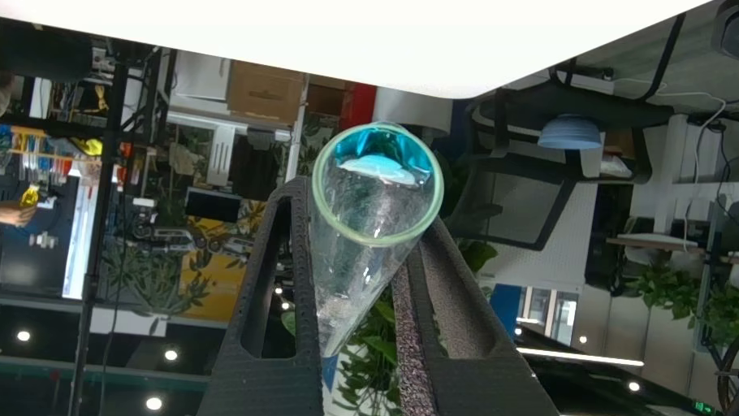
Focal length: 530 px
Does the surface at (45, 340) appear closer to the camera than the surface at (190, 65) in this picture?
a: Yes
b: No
b: No

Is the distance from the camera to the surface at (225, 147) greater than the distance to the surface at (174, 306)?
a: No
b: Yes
a: No

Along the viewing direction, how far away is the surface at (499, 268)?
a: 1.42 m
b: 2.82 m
b: 2.82 m

